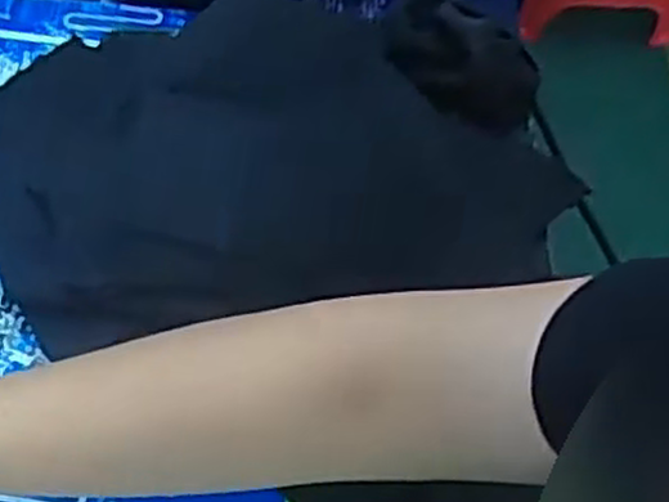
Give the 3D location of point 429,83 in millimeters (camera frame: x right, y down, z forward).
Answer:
(51, -99, 600)

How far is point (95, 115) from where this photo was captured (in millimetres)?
513

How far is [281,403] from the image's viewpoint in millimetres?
373

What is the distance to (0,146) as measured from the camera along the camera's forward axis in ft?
1.698

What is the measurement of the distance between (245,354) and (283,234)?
115 millimetres

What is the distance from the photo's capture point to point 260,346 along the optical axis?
1.236 feet

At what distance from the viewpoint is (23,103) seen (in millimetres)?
542

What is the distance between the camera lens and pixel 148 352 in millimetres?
368

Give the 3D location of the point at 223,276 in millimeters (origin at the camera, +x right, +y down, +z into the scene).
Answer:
(-58, 13, 477)

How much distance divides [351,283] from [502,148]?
0.487 ft

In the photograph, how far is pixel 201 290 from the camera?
477 millimetres

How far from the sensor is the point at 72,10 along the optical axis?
625 millimetres

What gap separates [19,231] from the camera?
19.16 inches

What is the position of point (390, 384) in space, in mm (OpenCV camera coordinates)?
(20, 52, 374)
